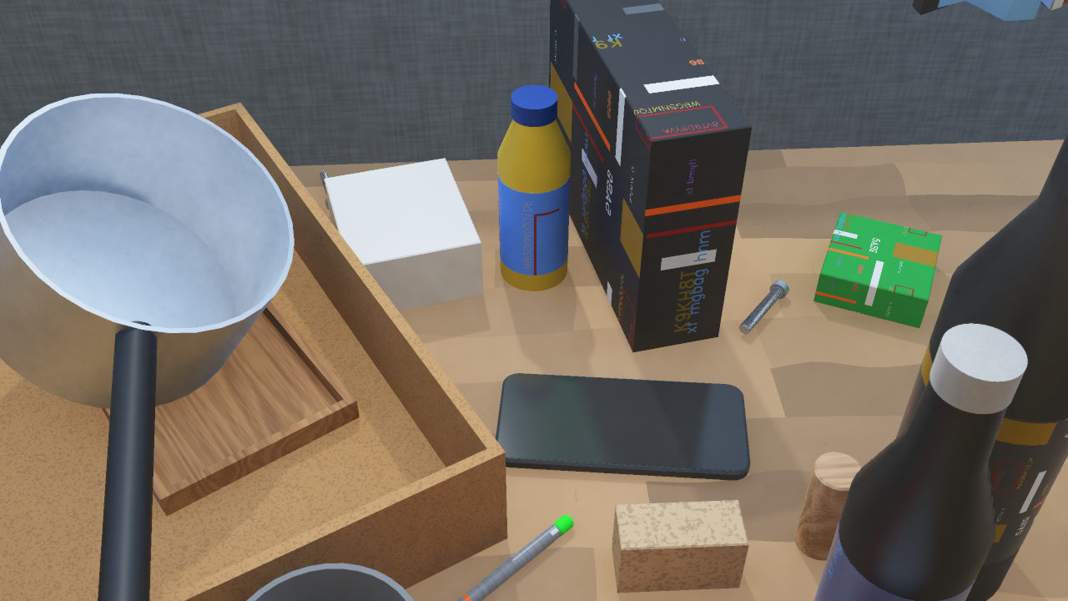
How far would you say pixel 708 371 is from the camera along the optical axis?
2.305ft

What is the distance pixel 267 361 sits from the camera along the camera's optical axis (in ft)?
2.30

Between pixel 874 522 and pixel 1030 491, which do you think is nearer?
pixel 874 522

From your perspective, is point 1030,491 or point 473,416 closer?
point 1030,491

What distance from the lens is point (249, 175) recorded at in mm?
688

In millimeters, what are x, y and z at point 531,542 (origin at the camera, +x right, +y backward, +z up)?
(-2, -593, -134)

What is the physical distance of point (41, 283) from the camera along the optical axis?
55.8cm

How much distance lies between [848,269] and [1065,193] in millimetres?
315

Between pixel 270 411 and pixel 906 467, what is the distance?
0.40 metres

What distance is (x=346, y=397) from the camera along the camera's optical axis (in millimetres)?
660

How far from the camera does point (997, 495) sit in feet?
1.66

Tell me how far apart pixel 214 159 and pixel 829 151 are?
1.633 ft

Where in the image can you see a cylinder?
[824, 503]

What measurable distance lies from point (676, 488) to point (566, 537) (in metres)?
0.07

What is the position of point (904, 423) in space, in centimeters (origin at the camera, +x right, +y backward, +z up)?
(18.7, -53.9, -6.2)

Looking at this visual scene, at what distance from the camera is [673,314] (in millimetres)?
700

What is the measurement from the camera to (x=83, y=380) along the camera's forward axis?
0.61 m

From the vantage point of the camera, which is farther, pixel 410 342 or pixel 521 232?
pixel 521 232
